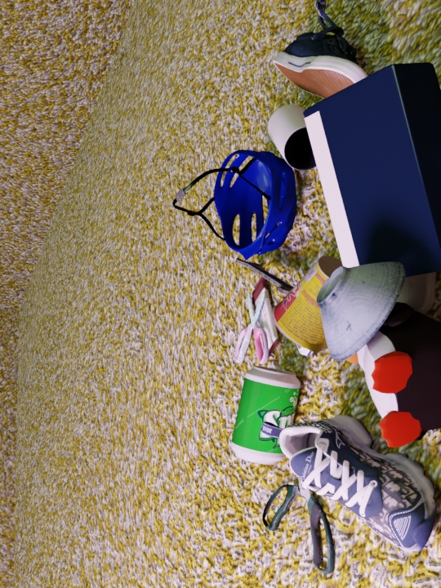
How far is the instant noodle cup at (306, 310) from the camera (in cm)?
108.1
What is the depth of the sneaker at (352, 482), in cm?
91.9
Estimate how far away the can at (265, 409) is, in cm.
116.4
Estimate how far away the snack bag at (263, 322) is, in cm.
131.2
